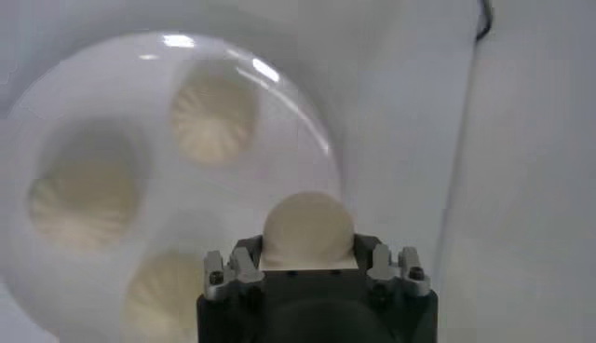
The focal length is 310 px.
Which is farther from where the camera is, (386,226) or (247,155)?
(386,226)

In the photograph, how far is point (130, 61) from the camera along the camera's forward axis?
275 mm

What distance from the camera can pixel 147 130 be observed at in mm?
296

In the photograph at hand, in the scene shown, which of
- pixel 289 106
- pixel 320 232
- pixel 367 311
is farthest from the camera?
pixel 289 106

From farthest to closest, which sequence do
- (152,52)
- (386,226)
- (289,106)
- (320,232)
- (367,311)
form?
(386,226) > (289,106) > (152,52) > (320,232) > (367,311)

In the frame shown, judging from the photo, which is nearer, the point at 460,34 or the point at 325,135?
the point at 325,135

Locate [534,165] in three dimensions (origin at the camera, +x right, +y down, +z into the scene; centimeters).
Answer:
(36.0, -1.8, 46.6)

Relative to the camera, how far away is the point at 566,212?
50.0 cm

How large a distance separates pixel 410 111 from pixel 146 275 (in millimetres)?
356

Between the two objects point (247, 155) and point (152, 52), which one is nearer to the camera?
point (152, 52)

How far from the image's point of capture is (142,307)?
0.294m

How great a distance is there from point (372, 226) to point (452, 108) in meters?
0.192

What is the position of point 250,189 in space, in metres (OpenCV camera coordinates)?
(-0.054, 0.014, 0.333)

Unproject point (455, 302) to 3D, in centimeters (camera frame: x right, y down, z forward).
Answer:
(22.7, 18.2, 44.2)

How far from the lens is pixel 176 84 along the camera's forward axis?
296 mm

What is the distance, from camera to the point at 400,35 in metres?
0.377

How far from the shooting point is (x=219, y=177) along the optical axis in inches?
12.69

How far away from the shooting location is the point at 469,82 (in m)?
0.414

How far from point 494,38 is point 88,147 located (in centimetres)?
50.7

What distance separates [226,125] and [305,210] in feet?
0.449

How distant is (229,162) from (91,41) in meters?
0.167

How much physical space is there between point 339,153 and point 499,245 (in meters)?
0.303

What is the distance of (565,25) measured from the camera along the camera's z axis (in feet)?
1.489
